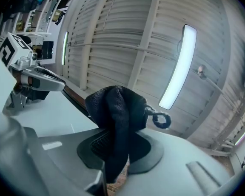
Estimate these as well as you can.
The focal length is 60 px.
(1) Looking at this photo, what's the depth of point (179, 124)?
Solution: Approx. 1055 millimetres.
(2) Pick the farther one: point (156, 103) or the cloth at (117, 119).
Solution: Point (156, 103).
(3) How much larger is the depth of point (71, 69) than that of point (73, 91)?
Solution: Approx. 426 millimetres.
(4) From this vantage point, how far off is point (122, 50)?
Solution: Approx. 1039 millimetres.
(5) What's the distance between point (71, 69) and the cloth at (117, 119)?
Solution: Approx. 2893 millimetres.
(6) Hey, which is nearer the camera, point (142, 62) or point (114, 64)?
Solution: Point (142, 62).
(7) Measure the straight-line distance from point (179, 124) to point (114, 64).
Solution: Approx. 1864 millimetres.
